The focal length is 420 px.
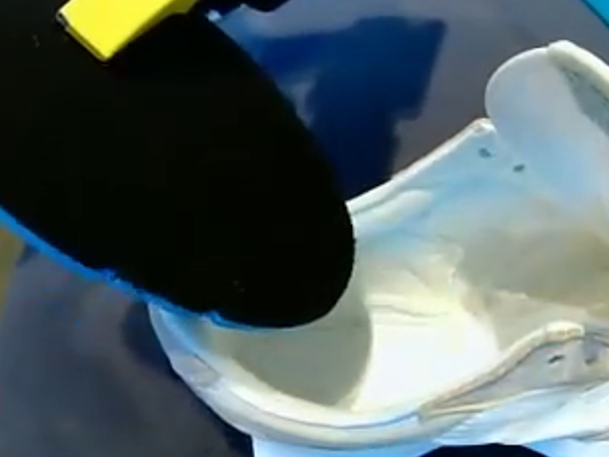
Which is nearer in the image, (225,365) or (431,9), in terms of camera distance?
(225,365)

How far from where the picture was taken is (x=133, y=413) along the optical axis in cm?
22.3

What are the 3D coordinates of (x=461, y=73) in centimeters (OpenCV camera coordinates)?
(12.9, -14.5, 34.2)

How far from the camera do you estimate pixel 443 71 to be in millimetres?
348

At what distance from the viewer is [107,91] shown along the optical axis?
9.3cm

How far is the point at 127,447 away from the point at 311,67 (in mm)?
352

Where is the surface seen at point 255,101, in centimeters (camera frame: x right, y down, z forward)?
(-1.5, -3.7, 12.0)

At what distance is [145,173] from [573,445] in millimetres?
187

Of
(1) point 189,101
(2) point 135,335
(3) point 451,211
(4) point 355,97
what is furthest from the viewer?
(4) point 355,97

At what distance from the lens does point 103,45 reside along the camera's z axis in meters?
0.09

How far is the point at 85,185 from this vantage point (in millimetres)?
81

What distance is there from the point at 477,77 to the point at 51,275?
0.40m

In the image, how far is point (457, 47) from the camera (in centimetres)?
37.3

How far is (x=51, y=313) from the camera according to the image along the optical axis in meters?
0.29

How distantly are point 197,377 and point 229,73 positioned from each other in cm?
8.8

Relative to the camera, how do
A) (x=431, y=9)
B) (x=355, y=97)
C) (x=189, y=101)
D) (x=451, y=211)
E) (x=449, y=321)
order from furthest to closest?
(x=431, y=9)
(x=355, y=97)
(x=449, y=321)
(x=451, y=211)
(x=189, y=101)

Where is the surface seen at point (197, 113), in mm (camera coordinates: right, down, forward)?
(-29, -31, 107)

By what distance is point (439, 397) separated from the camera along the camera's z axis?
3.84 inches

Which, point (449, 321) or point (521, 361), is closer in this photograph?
point (521, 361)

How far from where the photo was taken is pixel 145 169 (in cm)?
9.2

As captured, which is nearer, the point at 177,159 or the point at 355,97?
the point at 177,159

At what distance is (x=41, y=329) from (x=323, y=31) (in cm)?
40.0

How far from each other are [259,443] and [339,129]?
23.4 cm
